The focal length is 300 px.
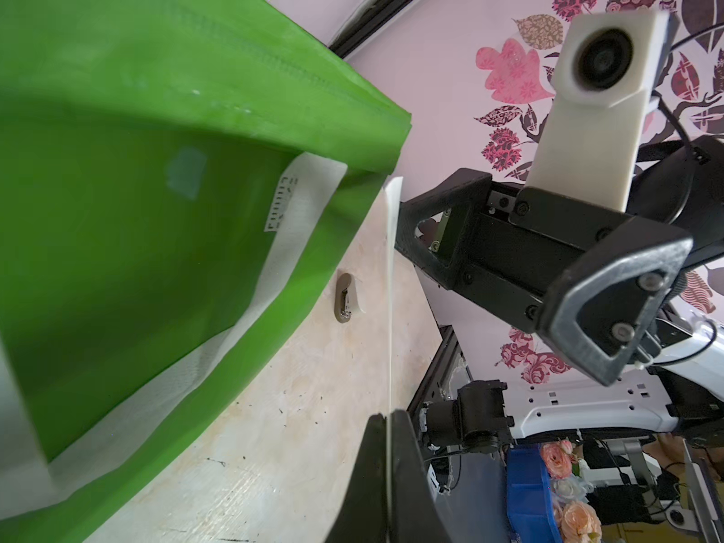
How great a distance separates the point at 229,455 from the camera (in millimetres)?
269

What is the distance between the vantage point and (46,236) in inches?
2.71

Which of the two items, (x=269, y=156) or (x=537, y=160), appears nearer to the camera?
(x=269, y=156)

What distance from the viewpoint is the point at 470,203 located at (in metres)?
0.160

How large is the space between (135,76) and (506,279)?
166 millimetres

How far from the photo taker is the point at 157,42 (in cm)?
6.5

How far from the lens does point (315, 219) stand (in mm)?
147

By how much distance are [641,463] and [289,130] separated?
0.952 m

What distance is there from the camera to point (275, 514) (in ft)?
0.934

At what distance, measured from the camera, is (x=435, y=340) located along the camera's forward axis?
70.6 cm

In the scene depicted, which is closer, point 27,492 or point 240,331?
point 27,492

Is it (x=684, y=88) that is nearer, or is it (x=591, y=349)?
(x=591, y=349)

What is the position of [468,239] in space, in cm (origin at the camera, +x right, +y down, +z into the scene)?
(6.3, -1.8, 17.4)

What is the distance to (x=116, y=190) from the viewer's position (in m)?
0.076

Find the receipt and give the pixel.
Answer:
(392,226)

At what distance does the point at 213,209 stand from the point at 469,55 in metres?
0.768

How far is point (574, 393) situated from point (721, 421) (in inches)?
5.39

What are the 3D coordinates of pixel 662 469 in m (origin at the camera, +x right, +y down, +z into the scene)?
(0.661, 0.409, 0.632)
